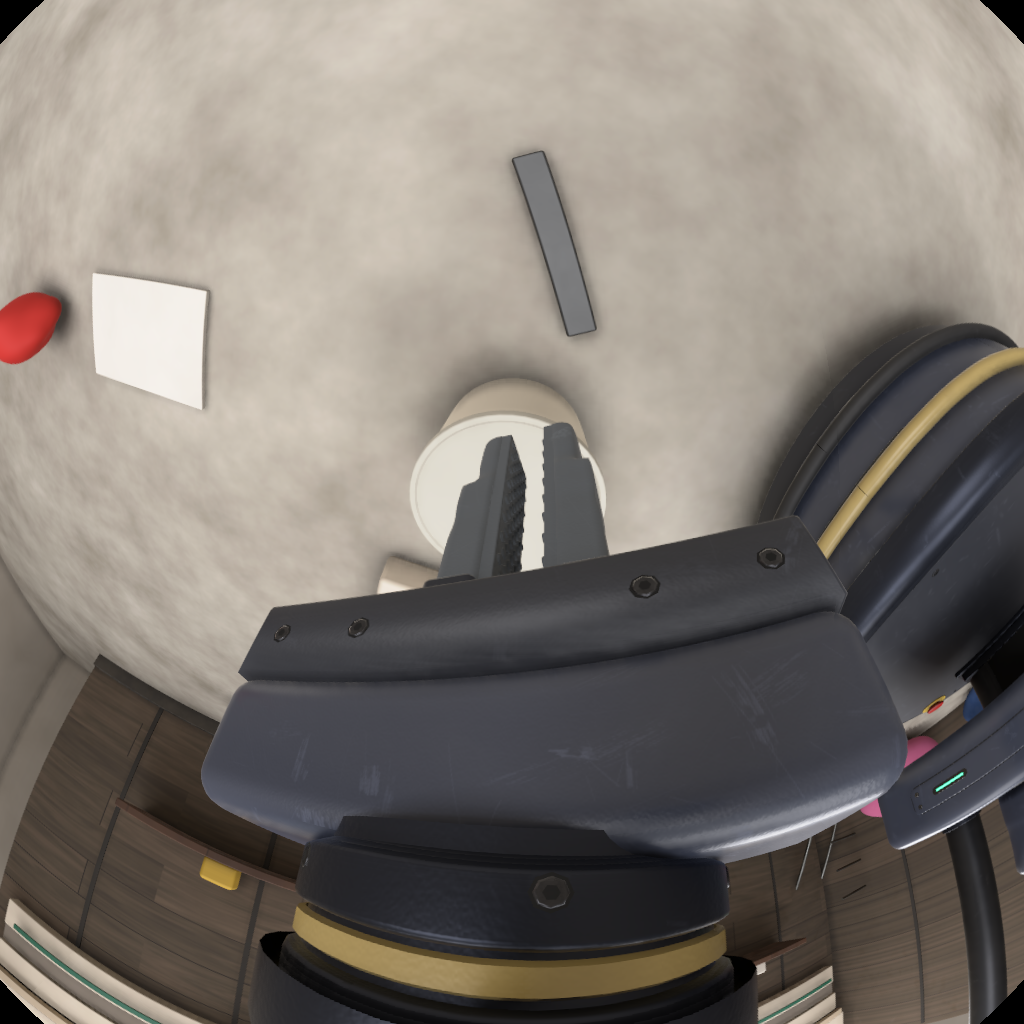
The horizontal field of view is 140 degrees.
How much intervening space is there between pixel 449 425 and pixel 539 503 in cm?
10.0

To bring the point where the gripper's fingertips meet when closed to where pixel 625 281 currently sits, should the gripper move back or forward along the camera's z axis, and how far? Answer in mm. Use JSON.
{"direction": "forward", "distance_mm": 186}

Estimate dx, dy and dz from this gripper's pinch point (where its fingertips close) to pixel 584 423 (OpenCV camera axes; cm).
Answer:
(6.9, -7.2, 27.8)

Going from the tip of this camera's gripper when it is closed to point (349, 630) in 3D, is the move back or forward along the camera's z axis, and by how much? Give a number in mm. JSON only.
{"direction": "back", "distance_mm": 83}

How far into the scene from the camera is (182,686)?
1031mm

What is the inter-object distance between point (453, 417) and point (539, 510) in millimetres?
111

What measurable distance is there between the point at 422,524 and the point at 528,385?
165mm

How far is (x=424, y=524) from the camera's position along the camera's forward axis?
0.374 meters

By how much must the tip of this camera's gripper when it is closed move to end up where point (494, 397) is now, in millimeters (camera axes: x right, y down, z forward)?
(-24, -78, 201)

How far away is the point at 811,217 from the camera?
268 mm

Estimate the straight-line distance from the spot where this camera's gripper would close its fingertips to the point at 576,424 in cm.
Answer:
23.5

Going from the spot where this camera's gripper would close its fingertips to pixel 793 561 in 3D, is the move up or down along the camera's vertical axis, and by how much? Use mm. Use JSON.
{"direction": "down", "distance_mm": 29}

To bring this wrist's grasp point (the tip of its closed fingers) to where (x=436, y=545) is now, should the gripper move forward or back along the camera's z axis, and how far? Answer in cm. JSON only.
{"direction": "forward", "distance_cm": 23.2}

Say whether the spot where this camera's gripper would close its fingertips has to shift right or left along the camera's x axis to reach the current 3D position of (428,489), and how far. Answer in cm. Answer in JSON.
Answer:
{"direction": "left", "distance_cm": 8.0}

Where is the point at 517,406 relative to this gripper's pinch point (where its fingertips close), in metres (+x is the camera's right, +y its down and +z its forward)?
(-0.004, -0.064, 0.178)

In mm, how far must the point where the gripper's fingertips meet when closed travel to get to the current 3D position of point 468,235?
290

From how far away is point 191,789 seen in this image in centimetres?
94.9

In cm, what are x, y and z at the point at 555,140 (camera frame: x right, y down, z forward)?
(3.8, -32.6, 26.3)

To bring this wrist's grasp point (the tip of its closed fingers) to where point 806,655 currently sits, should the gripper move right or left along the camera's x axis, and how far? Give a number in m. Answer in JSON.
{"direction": "right", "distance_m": 0.028}

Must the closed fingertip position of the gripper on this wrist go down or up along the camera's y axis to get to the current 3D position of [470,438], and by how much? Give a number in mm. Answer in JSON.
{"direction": "up", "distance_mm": 35}
